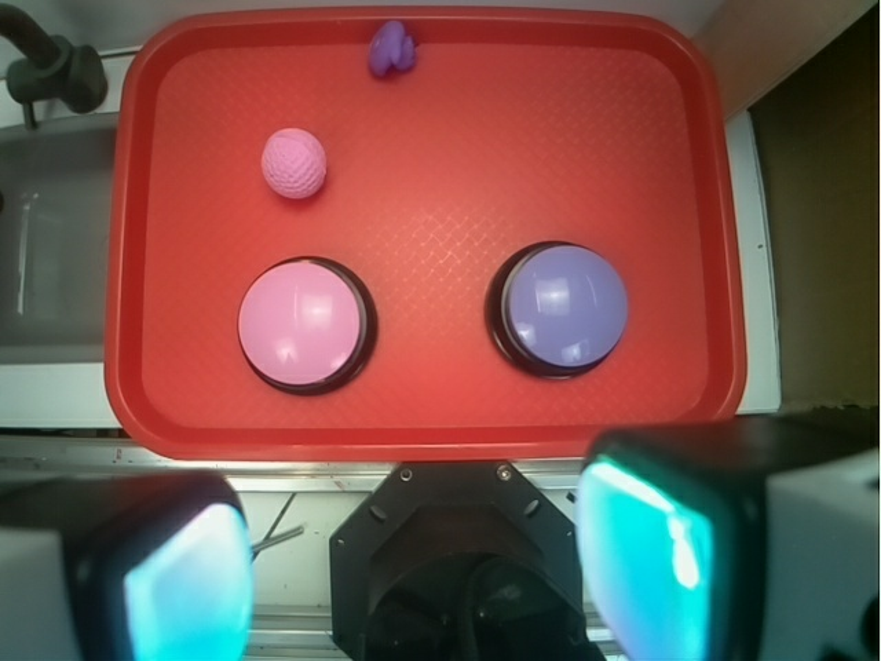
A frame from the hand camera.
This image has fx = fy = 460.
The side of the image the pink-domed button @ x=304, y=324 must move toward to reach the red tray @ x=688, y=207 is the right.
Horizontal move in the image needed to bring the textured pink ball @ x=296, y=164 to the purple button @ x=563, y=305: right.
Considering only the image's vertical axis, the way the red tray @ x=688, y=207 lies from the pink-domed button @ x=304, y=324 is up.
